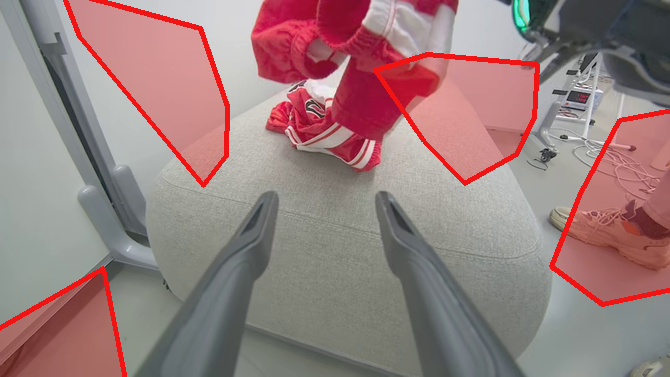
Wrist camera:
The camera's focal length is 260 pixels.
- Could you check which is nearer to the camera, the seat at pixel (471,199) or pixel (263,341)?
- The seat at pixel (471,199)
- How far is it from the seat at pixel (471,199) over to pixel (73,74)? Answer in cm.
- 66.2 centimeters
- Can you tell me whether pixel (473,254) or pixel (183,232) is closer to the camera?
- Pixel (473,254)
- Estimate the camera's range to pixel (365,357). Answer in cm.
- 34.6 centimeters
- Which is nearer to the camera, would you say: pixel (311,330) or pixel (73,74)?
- Pixel (311,330)
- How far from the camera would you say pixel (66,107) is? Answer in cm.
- 42.9 centimeters
